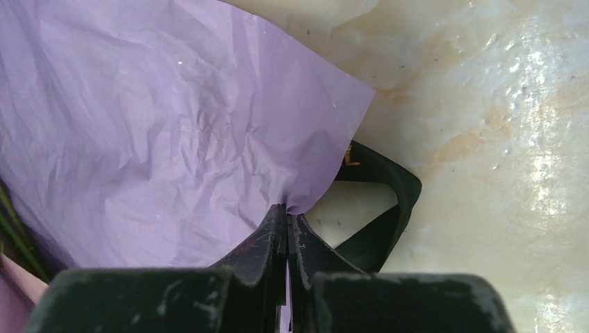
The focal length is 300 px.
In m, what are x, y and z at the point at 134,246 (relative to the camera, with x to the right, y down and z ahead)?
(-0.112, 0.054, 0.207)

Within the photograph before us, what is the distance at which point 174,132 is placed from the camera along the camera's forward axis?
15.8 centimetres

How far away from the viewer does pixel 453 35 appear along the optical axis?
99mm

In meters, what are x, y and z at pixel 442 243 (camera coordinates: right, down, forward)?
(0.062, 0.031, 0.126)

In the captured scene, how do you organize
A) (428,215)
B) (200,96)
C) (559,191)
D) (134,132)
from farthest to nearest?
(134,132) > (200,96) > (428,215) > (559,191)

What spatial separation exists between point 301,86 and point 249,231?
0.082m

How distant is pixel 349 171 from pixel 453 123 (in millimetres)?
44

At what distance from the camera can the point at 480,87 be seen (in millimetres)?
101

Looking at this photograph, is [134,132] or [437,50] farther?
[134,132]

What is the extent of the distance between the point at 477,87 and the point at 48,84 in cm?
23.1

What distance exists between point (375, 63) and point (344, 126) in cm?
2.7

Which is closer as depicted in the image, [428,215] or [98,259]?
[428,215]

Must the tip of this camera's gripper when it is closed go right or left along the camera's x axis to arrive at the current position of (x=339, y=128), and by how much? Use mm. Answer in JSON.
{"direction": "right", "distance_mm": 23}

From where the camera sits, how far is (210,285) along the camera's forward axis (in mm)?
32

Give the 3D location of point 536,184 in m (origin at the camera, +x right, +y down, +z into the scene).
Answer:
(0.085, 0.005, 0.104)

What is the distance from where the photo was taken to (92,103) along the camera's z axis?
0.571 feet

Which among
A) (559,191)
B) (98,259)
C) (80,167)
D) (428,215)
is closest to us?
(559,191)

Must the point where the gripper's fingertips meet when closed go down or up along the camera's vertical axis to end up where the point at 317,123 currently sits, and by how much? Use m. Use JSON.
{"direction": "up", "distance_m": 0.039}

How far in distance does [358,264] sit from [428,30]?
3.91 inches

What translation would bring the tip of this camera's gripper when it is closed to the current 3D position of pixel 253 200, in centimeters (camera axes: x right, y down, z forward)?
(-1.7, -0.4, 0.4)

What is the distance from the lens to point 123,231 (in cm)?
20.5

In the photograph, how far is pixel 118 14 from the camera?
14.5 centimetres

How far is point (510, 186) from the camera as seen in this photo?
0.353 feet

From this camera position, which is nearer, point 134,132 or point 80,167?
point 134,132

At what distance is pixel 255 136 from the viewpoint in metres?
0.140

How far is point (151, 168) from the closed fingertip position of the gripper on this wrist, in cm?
8.6

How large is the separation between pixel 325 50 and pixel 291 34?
0.016 meters
